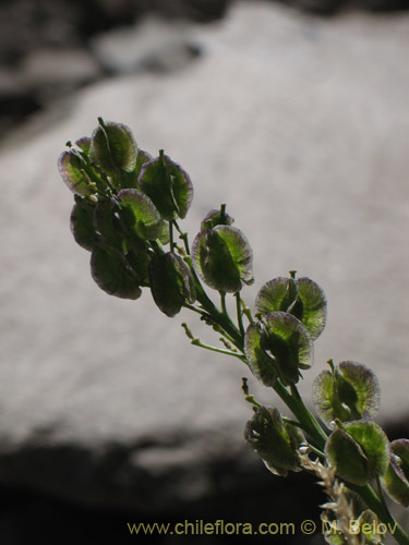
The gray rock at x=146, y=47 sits eighty-seven centimetres from the camera.
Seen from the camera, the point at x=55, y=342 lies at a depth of sixty-two centimetres.
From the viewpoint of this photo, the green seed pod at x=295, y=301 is eighteen centimetres away.
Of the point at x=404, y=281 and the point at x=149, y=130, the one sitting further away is the point at x=149, y=130.
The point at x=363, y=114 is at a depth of seventy-eight centimetres.
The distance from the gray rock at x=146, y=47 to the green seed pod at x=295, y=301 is seventy-one centimetres.
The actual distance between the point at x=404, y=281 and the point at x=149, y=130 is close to twenty-one centimetres.
